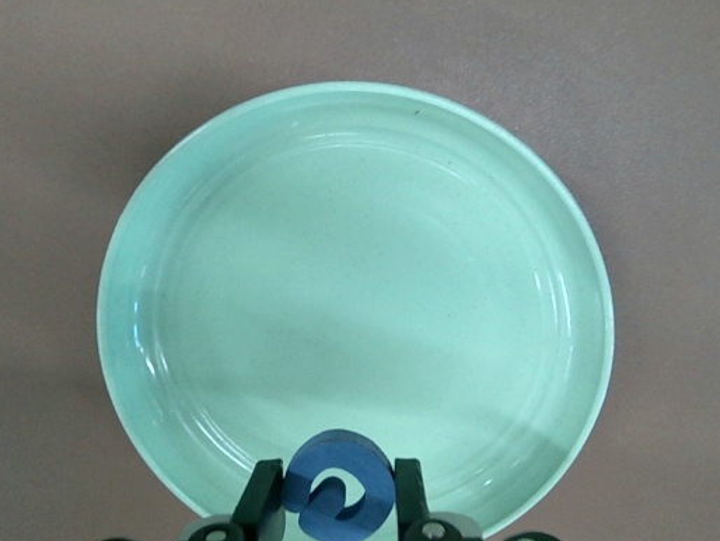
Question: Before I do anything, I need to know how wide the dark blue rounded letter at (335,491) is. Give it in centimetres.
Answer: 3.1

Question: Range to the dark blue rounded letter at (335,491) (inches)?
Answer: 5.9

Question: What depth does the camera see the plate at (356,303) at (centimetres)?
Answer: 22.4

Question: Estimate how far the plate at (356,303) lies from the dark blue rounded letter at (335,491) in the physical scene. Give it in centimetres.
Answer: 8.9

